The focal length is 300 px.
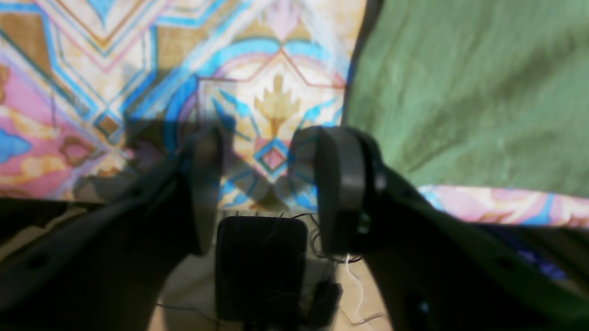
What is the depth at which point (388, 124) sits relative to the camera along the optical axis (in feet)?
0.390

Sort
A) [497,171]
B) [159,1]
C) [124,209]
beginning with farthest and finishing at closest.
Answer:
[497,171], [159,1], [124,209]

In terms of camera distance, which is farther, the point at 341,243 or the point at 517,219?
the point at 517,219

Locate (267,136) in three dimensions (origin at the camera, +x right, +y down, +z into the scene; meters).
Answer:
(-0.011, -0.011, 0.117)

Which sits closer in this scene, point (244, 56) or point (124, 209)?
point (124, 209)

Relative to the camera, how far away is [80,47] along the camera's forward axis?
0.101 m

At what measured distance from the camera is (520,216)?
140 millimetres

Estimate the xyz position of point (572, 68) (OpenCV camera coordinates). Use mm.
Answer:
(104, -36, 116)

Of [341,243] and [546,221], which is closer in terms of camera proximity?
[341,243]

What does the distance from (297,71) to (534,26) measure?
0.085 m

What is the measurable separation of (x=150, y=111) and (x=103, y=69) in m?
0.021

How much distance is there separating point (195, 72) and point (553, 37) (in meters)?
0.129

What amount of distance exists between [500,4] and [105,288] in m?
0.144

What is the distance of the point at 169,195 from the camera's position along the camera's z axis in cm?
8.1

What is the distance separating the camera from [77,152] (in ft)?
0.372

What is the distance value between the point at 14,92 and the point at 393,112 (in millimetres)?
141

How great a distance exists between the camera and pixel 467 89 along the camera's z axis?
11.6cm

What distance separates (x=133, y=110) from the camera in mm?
109

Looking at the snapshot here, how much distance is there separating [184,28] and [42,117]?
0.211 feet

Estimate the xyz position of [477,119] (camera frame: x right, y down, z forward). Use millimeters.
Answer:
(71, -18, 121)

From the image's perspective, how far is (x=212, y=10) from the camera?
10.0 centimetres

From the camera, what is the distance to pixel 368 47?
0.354 ft

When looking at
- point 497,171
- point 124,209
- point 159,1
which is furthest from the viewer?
point 497,171
